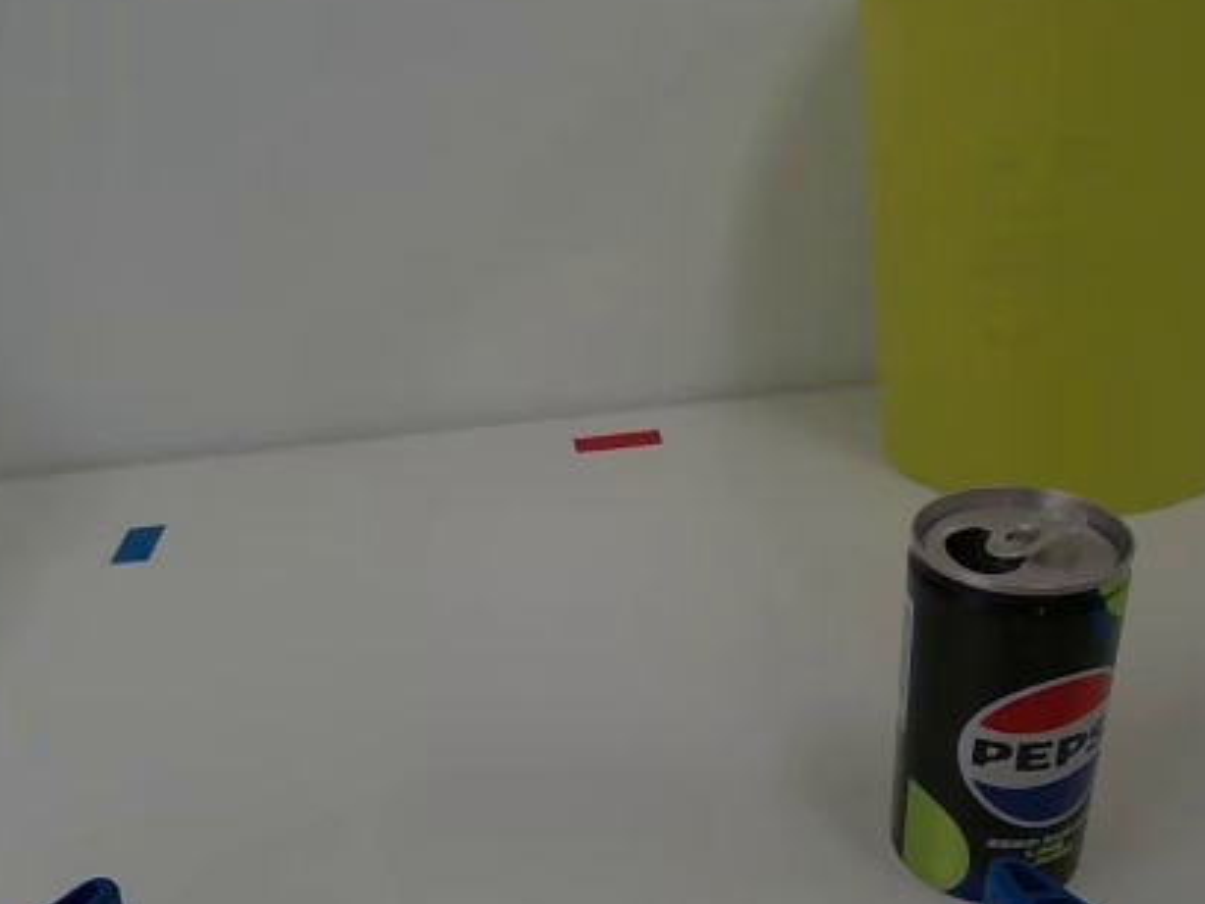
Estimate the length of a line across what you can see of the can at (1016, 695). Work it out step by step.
Physical size ≈ 4.8 cm
Endpoints: (905, 689), (1105, 701)
Size in pixels = √((1105 − 905)² + (701 − 689)²) = 200 px
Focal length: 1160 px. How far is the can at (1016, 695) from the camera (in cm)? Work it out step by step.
Distance = focal length × physical size / size in pixels = 1160 × 4.8 / 200 = 27.8 cm
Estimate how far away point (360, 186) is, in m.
0.59
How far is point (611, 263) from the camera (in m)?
0.61
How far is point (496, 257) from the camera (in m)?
0.61
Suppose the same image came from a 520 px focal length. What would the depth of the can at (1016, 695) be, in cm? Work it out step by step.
Distance = focal length × physical size / size in pixels = 520 × 4.8 / 200 = 12.5 cm
